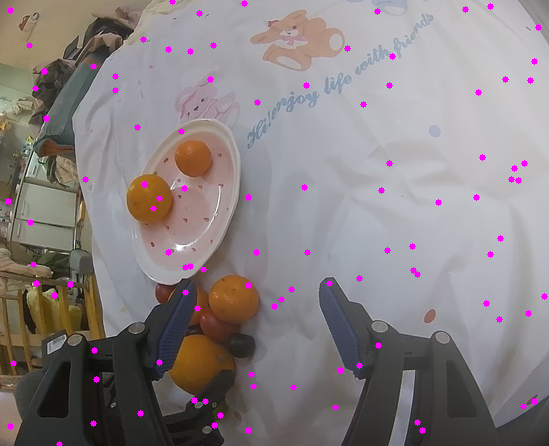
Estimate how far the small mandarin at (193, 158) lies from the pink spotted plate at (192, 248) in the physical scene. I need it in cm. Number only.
10.0
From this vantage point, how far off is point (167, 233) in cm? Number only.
27.5
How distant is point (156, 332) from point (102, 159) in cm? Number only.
47.3
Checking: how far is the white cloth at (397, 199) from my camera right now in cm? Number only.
15.5
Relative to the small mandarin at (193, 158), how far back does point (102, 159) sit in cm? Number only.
14.3
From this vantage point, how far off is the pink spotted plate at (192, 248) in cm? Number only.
24.6
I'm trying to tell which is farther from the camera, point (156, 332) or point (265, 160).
point (265, 160)
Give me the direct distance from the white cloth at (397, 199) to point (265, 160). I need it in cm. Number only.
12.2
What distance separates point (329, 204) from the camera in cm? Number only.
17.6
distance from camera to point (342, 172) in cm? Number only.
18.1
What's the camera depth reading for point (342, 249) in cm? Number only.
16.6
